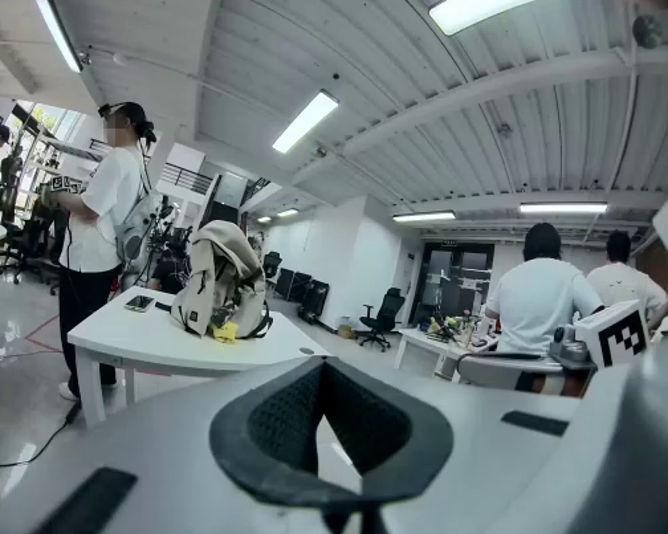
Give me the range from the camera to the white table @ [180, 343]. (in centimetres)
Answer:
Approx. 44.6 centimetres
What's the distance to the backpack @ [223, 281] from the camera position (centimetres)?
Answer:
Approx. 60.1 centimetres
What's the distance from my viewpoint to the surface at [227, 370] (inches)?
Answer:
Approx. 17.8 inches
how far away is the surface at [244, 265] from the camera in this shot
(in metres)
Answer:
Approx. 0.617 metres
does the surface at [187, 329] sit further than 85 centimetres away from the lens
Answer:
No
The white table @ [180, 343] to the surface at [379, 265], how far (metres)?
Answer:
Approx. 4.090 metres
